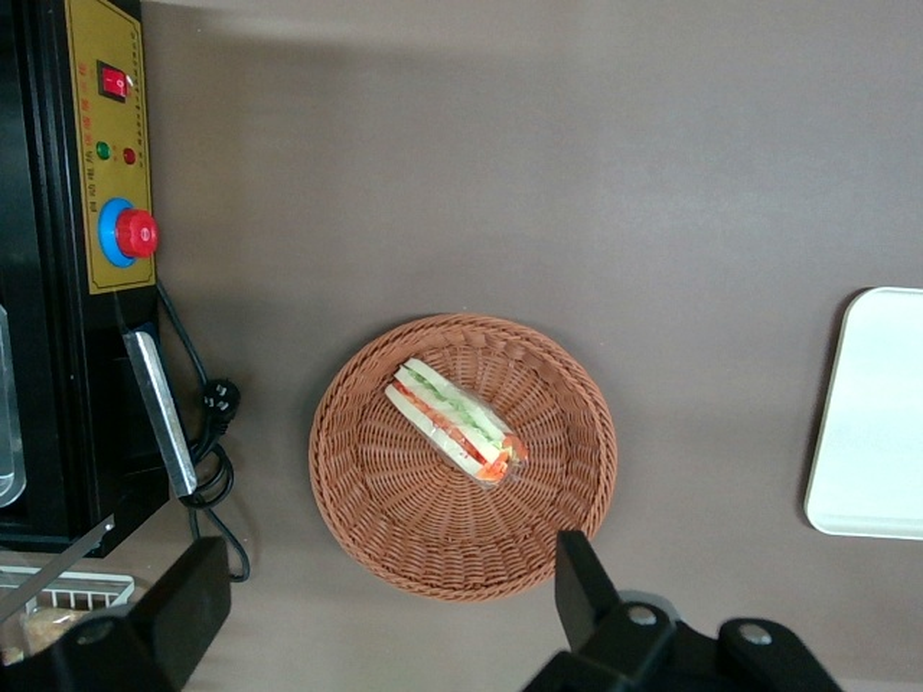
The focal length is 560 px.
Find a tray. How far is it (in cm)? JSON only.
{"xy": [874, 417], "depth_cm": 56.9}
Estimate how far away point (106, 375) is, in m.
0.463
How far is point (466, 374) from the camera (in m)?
0.553
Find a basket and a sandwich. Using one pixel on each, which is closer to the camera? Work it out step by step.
Basket: at (361, 505), depth: about 57.2 cm
Sandwich: at (455, 417), depth: about 48.0 cm
Depths: 48.0 < 57.2
Closer: sandwich
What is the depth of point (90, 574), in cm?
61.9
